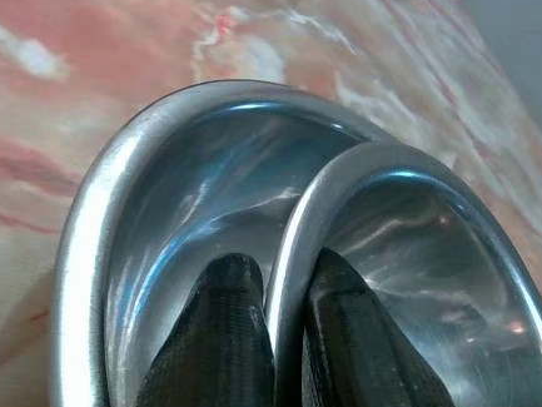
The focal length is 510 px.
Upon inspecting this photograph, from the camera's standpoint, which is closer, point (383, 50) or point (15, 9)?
point (15, 9)

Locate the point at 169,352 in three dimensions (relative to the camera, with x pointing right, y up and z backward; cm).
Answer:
(-1.3, -2.0, -6.6)

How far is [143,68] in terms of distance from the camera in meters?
0.20

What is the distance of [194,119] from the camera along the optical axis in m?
0.13

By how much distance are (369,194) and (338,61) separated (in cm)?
21.4

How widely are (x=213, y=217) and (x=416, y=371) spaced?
0.291 ft

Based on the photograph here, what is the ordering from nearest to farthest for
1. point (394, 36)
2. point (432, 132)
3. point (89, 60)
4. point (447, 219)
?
point (447, 219) → point (89, 60) → point (432, 132) → point (394, 36)

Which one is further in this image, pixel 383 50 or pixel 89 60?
pixel 383 50

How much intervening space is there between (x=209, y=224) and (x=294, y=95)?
0.146ft

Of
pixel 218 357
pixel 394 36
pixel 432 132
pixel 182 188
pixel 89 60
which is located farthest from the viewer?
pixel 394 36

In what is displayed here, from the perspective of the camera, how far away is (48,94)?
160mm

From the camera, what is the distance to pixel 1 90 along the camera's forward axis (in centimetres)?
15.0

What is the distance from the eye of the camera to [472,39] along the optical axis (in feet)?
2.11

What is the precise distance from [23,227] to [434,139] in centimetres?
28.8

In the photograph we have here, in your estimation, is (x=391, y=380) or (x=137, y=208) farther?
(x=137, y=208)

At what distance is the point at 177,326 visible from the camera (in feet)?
0.23

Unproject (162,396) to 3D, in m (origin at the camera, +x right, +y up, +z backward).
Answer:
(-0.013, -0.023, -0.060)

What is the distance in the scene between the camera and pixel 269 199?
153 mm

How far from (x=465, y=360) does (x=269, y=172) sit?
0.282 feet

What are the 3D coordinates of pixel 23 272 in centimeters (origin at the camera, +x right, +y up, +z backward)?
(-5.9, -1.7, -11.8)

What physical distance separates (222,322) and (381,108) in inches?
10.80

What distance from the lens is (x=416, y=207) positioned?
0.15m

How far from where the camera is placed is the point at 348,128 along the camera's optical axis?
0.16 metres
